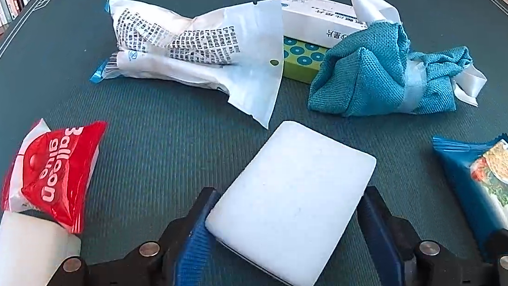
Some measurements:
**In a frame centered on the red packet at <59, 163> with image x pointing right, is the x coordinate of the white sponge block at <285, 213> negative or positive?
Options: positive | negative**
positive

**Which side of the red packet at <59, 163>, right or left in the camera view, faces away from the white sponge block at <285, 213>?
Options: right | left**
left

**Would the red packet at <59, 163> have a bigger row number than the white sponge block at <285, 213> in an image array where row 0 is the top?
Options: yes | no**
no

